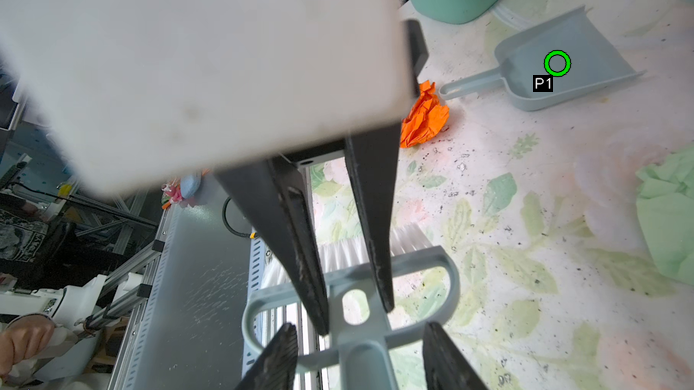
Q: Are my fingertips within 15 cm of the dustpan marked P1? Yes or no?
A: no
